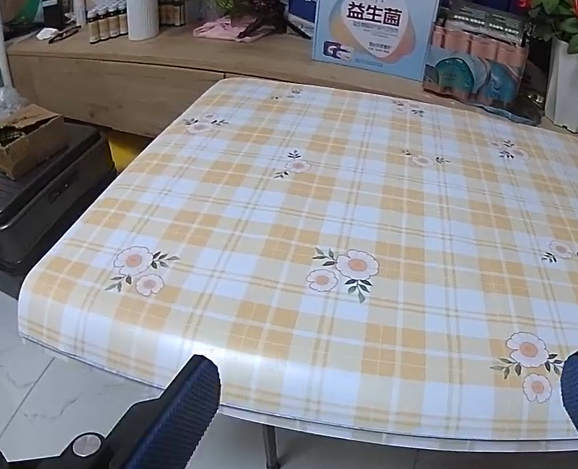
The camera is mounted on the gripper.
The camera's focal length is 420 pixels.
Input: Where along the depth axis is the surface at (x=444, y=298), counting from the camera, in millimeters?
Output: 356 mm
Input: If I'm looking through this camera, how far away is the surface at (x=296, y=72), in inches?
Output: 35.0 in
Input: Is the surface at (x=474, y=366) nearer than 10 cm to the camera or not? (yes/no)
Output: No
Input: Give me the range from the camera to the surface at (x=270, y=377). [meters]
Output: 0.308 m
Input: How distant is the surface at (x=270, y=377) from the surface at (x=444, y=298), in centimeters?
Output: 16.9 cm
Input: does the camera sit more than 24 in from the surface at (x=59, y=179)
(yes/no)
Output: Yes
